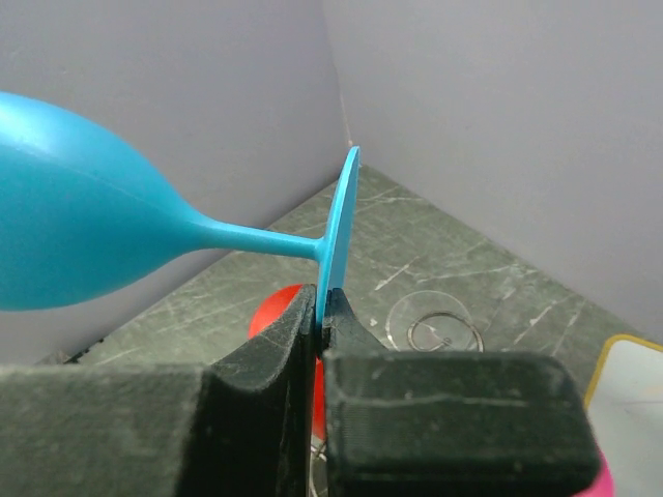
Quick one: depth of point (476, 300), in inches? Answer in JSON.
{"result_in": 26.6}
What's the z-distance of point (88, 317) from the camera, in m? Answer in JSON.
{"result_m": 0.753}
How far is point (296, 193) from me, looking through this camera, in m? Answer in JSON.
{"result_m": 0.920}
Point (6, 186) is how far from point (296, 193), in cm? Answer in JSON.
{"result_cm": 80.9}
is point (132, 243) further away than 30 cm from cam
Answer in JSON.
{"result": false}
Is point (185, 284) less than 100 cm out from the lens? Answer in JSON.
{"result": true}
